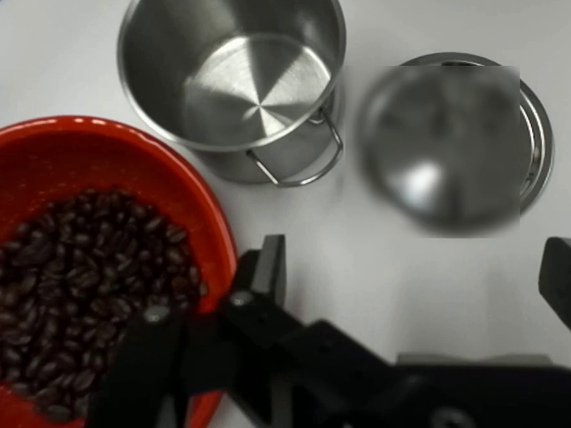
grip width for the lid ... 8.7 cm
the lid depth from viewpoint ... 24.3 cm
